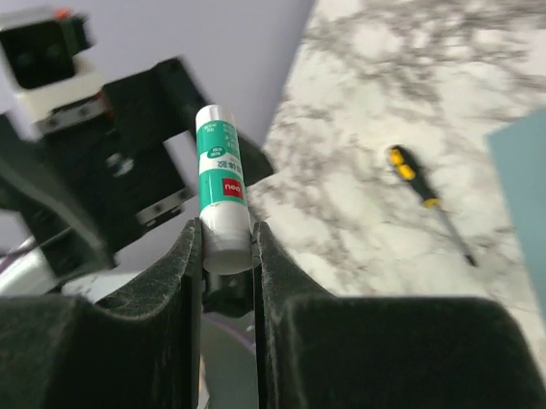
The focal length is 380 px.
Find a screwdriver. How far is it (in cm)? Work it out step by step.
Pixel: (403, 161)
Endpoints: (392, 146), (476, 262)
Apparent size = sqrt((476 - 392)^2 + (262 - 146)^2) = 143 px
Actual size: about 15.0 cm
Distance from the camera = focal length * actual size / apparent size = 380 * 15.0 / 143 = 39.9 cm
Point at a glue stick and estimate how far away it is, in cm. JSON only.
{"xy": [223, 212], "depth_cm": 14.1}
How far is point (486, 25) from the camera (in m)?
0.386
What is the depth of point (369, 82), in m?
0.530
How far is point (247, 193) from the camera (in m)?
0.804
